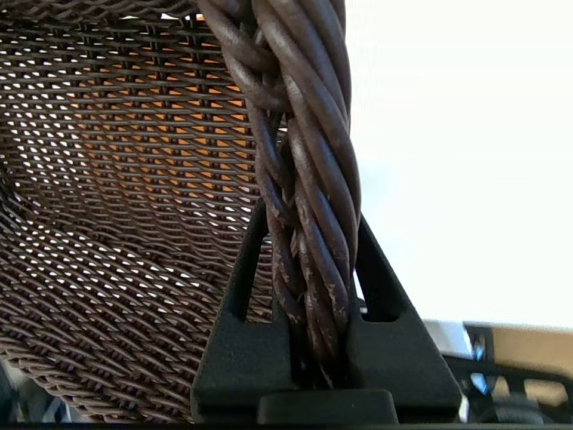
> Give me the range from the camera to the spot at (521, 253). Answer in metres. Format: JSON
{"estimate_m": 0.417}
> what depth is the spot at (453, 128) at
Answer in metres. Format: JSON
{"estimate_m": 0.437}
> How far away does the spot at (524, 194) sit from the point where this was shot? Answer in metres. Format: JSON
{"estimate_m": 0.411}
